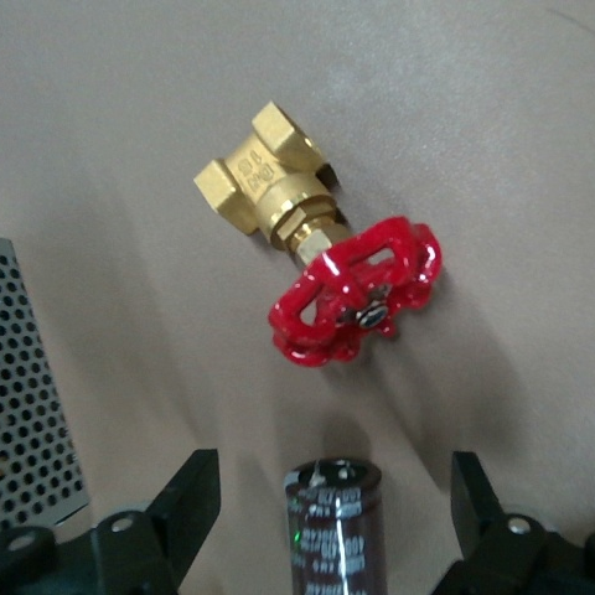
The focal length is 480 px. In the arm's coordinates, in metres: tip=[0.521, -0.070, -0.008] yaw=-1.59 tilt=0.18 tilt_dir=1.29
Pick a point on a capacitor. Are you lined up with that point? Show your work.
Capacitor: at (334, 498)
Going straight down, the gripper lands at: (334, 484)
Error right in the picture ≈ 0.006 m
Error up in the picture ≈ 0.007 m (as if seen from straight overhead; perspective puts the point's pixel below the landing spot)
Picture right, in the arm's axes = (cos(yaw), sin(yaw)) = (cos(-1.59), sin(-1.59)) = (-0.019, -1.000)
Picture up, in the arm's axes = (-sin(yaw), cos(yaw)) = (1.000, -0.019)
Move = error right * picture right + error up * picture up = 0.006 * (-0.019, -1.000) + 0.007 * (1.000, -0.019) = (0.007, -0.006) m
Target = tip + move = (0.521, -0.070) + (0.007, -0.006) = (0.528, -0.076) m
Length of the move = sqrt(0.007^2 + (-0.006)^2) = 0.009 m
Lined up (within 0.02 m)? 0.009 < 0.02, so yes
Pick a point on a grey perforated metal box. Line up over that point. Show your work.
Grey perforated metal box: at (22, 476)
Going straight down, the gripper lands at: (334, 484)
Error right in the picture ≈ -0.105 m
Error up in the picture ≈ 0.005 m
Picture right, in the arm's axes = (cos(yaw), sin(yaw)) = (cos(-1.59), sin(-1.59)) = (-0.019, -1.000)
Picture up, in the arm's axes = (-sin(yaw), cos(yaw)) = (1.000, -0.019)
Move = error right * picture right + error up * picture up = -0.105 * (-0.019, -1.000) + 0.005 * (1.000, -0.019) = (0.007, 0.105) m
Target = tip + move = (0.521, -0.070) + (0.007, 0.105) = (0.528, 0.035) m
Length of the move = sqrt(0.007^2 + 0.105^2) = 0.105 m
Lined up to begin with (within 0.02 m)? 0.105 >= 0.02, so no
